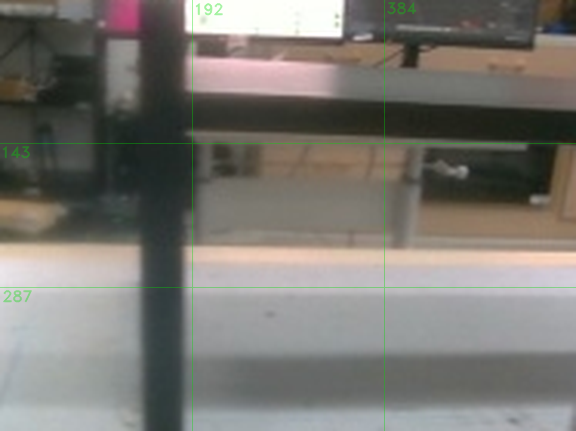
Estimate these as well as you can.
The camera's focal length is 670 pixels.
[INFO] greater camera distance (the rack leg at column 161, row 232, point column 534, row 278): Point column 534, row 278
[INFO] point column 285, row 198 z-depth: 1688 millimeters
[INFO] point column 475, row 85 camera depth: 294 millimeters
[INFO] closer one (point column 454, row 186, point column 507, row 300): Point column 507, row 300
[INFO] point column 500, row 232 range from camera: 2873 millimeters
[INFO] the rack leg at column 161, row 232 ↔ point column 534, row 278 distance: 384 millimeters
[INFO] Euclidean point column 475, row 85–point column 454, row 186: 2609 millimeters
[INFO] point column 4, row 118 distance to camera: 2919 millimeters
